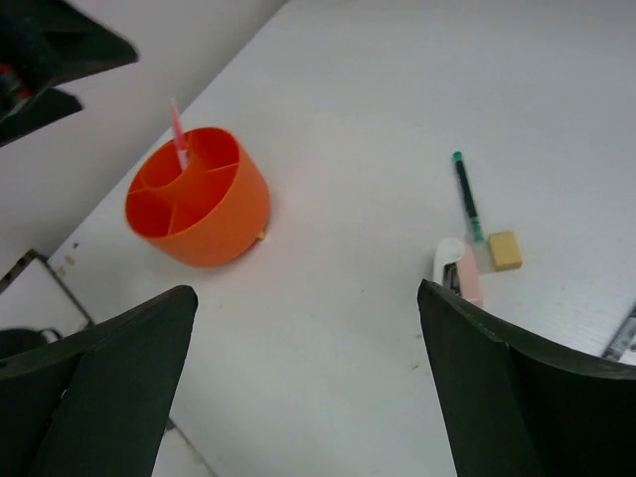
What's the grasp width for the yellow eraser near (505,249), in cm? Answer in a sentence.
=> Width-wise, the yellow eraser near (505,249) comes in at 2.6 centimeters.
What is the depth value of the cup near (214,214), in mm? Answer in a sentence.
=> Looking through the camera, the cup near (214,214) is about 381 millimeters away.
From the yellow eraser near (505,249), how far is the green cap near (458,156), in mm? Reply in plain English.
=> Straight-line distance, the yellow eraser near (505,249) to the green cap near (458,156): 122 millimeters.
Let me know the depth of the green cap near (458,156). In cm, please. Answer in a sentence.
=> The distance from the camera to the green cap near (458,156) is 41.7 centimeters.
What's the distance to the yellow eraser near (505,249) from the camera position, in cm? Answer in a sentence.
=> The camera sees the yellow eraser near (505,249) at a depth of 34.5 centimeters.
